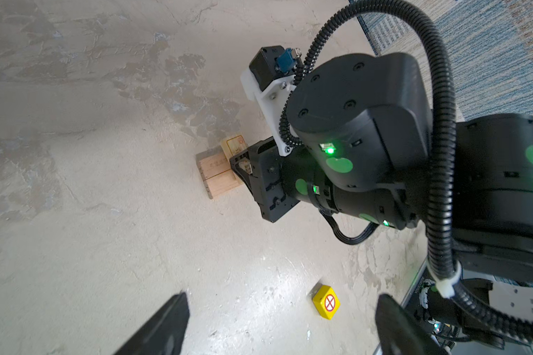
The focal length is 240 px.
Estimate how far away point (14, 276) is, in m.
0.210
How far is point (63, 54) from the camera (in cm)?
27.2
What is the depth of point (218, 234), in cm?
30.8
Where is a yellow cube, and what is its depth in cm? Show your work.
Pixel: (327, 303)
Endpoints: (316, 293), (337, 309)
Size in pixels = √((337 - 316)² + (309 - 293)²) = 26 px
Real size ≈ 3.8 cm
Depth = focal length · real size / size in pixels = 240 · 3.8 / 26 = 35.1 cm
